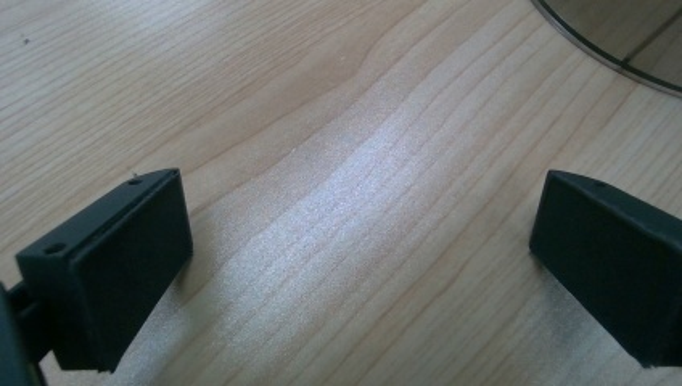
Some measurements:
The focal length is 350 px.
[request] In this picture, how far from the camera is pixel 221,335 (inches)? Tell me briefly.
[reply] Roughly 3.5 in.
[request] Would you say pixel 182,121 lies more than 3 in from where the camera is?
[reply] Yes
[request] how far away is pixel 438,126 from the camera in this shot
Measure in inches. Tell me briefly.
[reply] About 4.4 in from the camera.
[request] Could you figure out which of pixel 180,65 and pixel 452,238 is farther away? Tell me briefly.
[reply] Pixel 180,65 is the more distant one.
